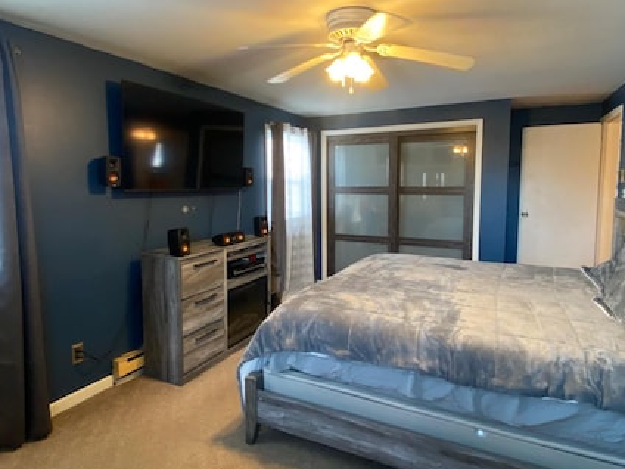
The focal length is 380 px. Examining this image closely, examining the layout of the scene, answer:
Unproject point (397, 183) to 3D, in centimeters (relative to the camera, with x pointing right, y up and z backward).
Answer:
(106, 64, -473)

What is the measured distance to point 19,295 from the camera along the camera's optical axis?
2068 mm

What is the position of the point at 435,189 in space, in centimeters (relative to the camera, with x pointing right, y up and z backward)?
(147, 55, -455)

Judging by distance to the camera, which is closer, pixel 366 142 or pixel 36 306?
pixel 36 306

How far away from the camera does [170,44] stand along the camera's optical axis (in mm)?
2423

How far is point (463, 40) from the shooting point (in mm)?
2278

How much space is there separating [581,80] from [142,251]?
3884mm

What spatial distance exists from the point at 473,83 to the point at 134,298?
3.32 metres

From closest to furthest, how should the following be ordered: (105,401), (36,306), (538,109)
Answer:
(36,306) < (105,401) < (538,109)

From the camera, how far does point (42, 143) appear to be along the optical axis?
229cm

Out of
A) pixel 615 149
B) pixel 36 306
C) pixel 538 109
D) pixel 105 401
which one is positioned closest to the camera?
pixel 36 306

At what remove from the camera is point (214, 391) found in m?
2.68

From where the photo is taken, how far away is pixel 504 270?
2917mm

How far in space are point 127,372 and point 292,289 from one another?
2127mm

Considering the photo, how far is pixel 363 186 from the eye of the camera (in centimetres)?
496

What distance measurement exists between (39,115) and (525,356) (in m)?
2.83

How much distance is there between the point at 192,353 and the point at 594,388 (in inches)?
94.5

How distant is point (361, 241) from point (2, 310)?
3.77 metres

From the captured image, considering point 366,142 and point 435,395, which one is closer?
point 435,395

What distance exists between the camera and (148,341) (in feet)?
9.44

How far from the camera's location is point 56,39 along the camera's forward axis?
231 cm

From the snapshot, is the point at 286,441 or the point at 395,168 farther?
the point at 395,168

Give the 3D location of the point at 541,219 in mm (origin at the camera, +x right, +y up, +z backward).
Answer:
(2609, 187, -4321)
